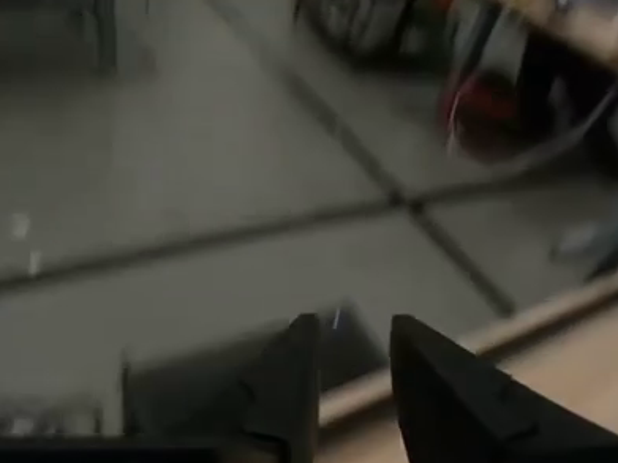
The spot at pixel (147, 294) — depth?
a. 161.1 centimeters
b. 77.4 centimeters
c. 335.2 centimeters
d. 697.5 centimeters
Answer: a. 161.1 centimeters
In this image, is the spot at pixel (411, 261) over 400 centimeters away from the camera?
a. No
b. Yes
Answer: a. No
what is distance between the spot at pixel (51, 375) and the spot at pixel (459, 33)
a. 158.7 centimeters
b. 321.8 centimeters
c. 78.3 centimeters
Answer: b. 321.8 centimeters
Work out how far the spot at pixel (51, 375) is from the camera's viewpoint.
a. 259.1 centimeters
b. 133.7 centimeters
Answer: b. 133.7 centimeters
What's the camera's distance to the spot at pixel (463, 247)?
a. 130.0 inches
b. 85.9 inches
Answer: b. 85.9 inches
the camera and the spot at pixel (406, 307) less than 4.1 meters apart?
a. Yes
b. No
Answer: a. Yes
